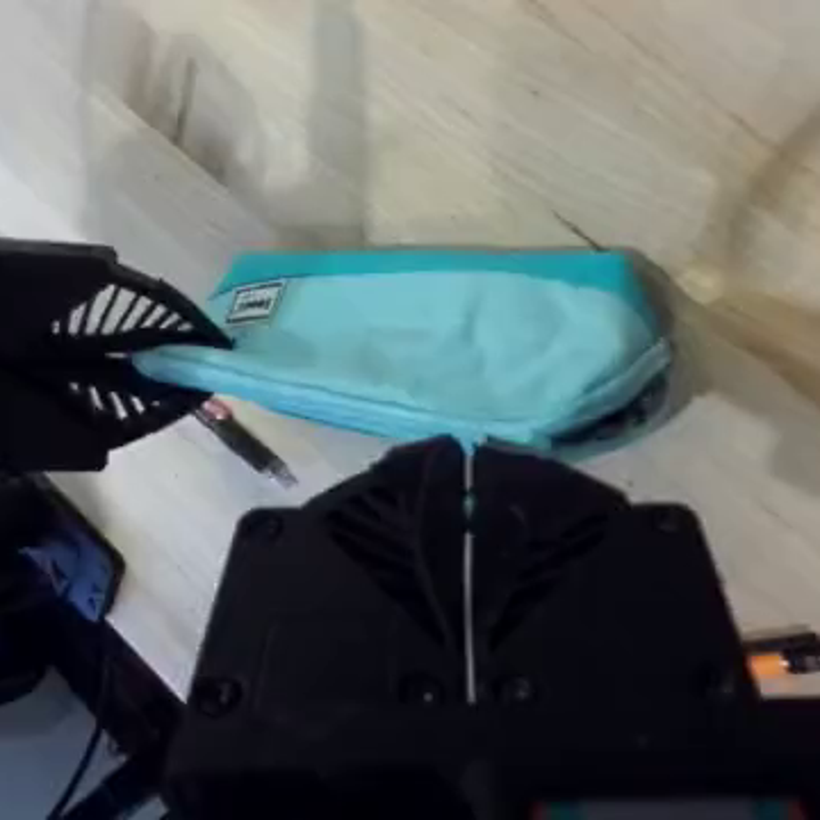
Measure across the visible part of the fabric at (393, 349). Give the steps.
Real size ≈ 20.0 cm
Endpoints: (158, 349), (668, 349)
Apparent size = 668 − 158 = 510 px
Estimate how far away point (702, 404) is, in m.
0.321
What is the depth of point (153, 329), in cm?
34.3
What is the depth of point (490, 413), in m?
0.267
